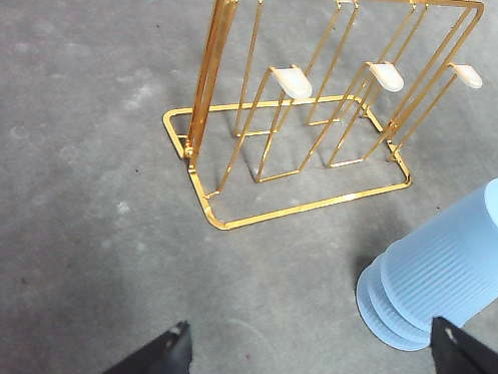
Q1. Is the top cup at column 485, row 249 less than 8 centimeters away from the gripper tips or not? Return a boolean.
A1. false

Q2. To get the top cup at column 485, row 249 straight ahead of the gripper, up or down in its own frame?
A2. down

